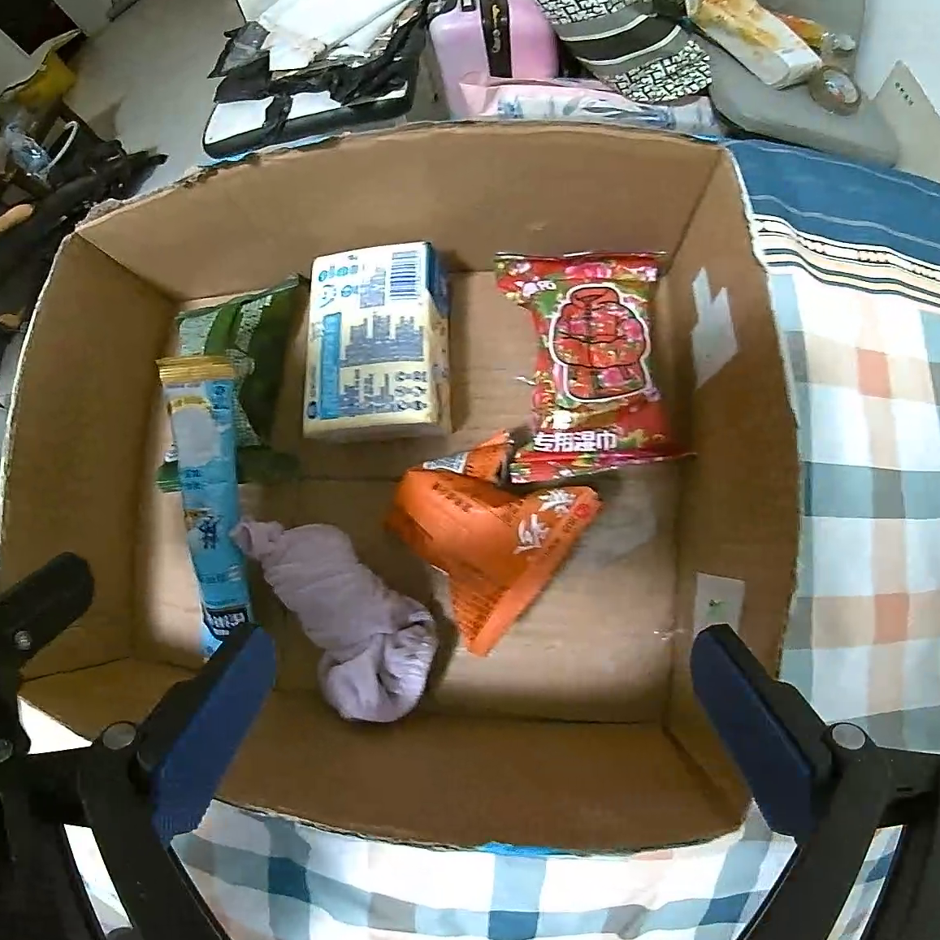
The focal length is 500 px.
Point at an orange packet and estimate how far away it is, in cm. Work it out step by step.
Pixel: (502, 543)
Endpoints: (405, 472), (549, 583)
Apparent size = sqrt((549 - 405)**2 + (583 - 472)**2) = 182 px
Physical size ~ 7.2 cm
Distance from the camera = focal length * physical size / apparent size = 500 * 7.2 / 182 = 19.8 cm
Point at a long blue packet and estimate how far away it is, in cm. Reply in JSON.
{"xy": [205, 485], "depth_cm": 19.3}
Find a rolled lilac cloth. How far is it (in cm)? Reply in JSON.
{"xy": [355, 632], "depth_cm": 20.1}
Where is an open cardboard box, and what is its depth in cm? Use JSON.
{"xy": [744, 387], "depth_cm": 15.7}
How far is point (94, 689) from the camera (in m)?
0.181
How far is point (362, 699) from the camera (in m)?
0.191
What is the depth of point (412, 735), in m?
0.199
